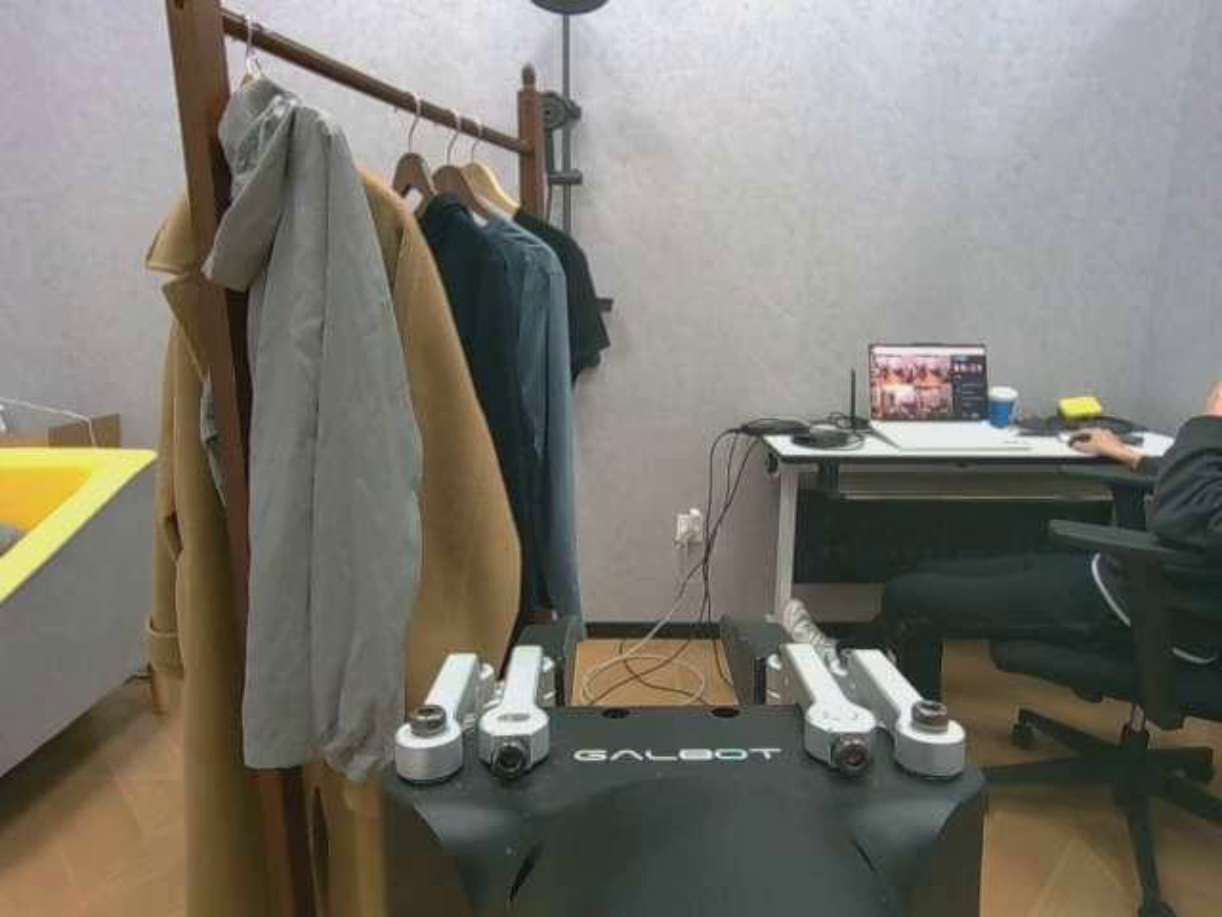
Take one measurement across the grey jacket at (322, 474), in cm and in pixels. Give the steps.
True size: about 63.2 cm
Opposite edges: (291, 95), (347, 775)
Size in pixels = sqrt((347 - 291)^2 + (775 - 95)^2) = 682 px
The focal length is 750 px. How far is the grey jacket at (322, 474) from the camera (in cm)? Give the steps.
Distance = focal length * true size / size in pixels = 750 * 63.2 / 682 = 69.5 cm
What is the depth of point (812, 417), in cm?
238.4
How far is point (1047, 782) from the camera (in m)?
1.602
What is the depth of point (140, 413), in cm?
238.7
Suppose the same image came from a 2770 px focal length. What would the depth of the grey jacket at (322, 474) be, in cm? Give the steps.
Distance = focal length * true size / size in pixels = 2770 * 63.2 / 682 = 256.7 cm
